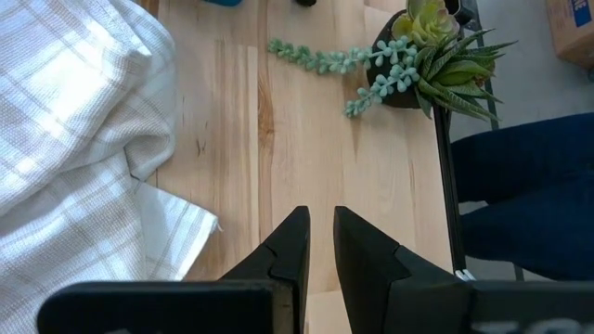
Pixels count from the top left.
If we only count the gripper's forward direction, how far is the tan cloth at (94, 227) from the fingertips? around 2.9in
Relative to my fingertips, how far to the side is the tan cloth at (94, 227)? left by 5.7in
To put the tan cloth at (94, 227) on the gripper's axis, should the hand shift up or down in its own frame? down
